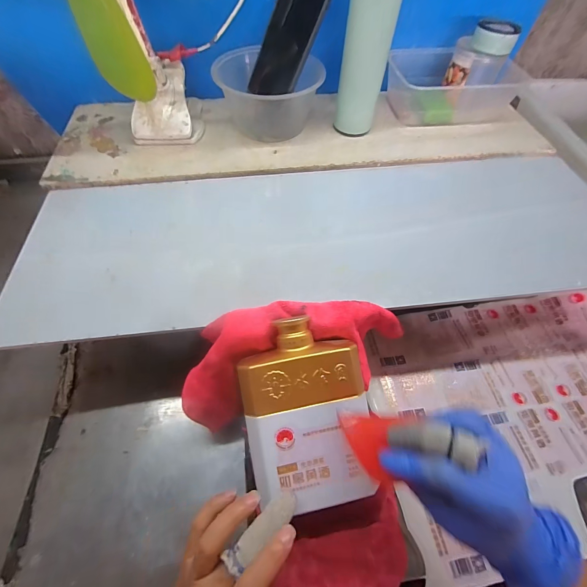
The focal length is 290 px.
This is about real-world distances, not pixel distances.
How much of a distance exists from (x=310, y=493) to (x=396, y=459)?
0.089 metres

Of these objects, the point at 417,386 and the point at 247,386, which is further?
the point at 417,386

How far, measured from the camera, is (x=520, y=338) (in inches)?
17.34

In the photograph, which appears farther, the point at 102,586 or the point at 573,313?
the point at 573,313

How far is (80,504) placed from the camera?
0.329m

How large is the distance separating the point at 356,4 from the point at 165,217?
0.421 m

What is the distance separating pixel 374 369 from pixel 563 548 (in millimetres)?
229

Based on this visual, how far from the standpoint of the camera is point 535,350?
43.1 cm

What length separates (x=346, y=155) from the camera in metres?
0.458

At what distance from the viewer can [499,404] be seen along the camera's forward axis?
391mm

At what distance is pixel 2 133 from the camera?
1.771 ft

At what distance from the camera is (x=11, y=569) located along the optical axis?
29.8cm

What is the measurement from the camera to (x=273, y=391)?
0.829 ft

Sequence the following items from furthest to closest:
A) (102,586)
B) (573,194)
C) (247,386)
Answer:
(573,194), (102,586), (247,386)

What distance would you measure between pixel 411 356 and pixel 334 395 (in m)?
0.213

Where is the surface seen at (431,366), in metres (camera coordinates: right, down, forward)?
(0.196, 0.103, 0.417)

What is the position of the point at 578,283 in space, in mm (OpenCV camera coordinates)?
(438, -16, 450)

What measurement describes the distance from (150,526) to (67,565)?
3.20 inches

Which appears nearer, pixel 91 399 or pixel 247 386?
pixel 247 386

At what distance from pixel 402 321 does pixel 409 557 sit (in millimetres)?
276

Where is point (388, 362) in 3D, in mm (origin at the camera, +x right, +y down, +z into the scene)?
(136, 99, 419)

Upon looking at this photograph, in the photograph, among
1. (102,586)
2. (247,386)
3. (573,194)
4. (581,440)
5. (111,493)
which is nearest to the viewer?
(247,386)

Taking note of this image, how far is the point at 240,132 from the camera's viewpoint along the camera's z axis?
1.553 ft
